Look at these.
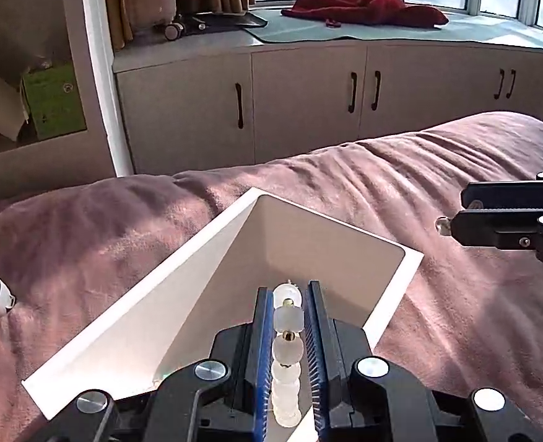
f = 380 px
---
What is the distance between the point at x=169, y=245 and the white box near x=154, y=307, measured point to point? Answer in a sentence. A string stretched from the point at x=169, y=245 to the white box near x=154, y=307 would measure 6.5 inches.
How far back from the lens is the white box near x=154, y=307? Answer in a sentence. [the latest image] As far as I can tell, the white box near x=154, y=307 is 12.0 inches from the camera.
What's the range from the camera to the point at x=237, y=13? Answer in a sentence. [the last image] The camera depth at the point at x=237, y=13 is 46.0 inches.
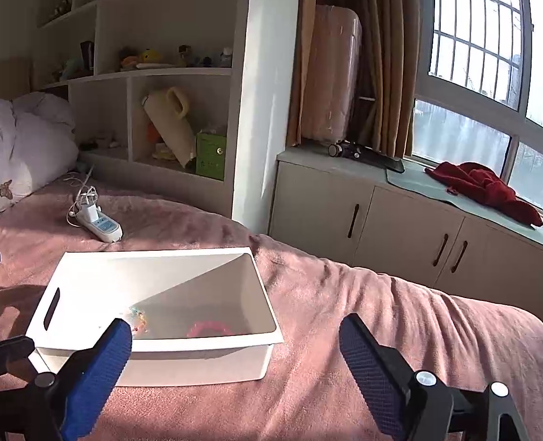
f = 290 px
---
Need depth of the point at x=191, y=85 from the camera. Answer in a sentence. Measured from the camera, the point at x=191, y=85 is 31.4 inches away.
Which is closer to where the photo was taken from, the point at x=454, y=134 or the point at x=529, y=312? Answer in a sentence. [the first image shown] Looking at the point at x=454, y=134 and the point at x=529, y=312, the camera sits closer to the point at x=529, y=312.
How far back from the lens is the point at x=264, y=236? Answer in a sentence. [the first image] As far as I can tell, the point at x=264, y=236 is 16.5 inches from the camera.
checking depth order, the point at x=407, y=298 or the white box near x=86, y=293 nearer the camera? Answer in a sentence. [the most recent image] Looking at the point at x=407, y=298 and the white box near x=86, y=293, the camera sits closer to the white box near x=86, y=293.
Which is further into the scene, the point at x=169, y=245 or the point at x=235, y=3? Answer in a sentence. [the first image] Of the point at x=169, y=245 and the point at x=235, y=3, the more distant from the viewpoint is the point at x=235, y=3.
